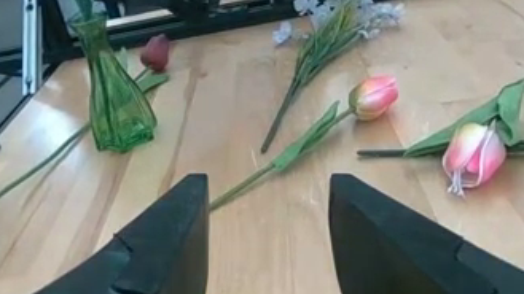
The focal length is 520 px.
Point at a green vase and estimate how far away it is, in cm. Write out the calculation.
Position in the image: (123, 123)
Edges: (102, 15), (128, 150)
Size in pixels = √((128 − 102)² + (150 − 15)²) = 137 px
True size ≈ 13.2 cm
Distance from the camera = focal length × true size / size in pixels = 520 × 13.2 / 137 = 50.1 cm
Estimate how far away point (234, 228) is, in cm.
35.8
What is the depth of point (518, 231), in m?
0.30
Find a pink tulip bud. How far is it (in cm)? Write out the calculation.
Position in the image: (375, 94)
Edges: (352, 111), (396, 81)
Size in pixels = √((396 − 352)² + (111 − 81)²) = 53 px
True size ≈ 4.6 cm
Distance from the camera = focal length × true size / size in pixels = 520 × 4.6 / 53 = 45.1 cm
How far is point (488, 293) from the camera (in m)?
0.06
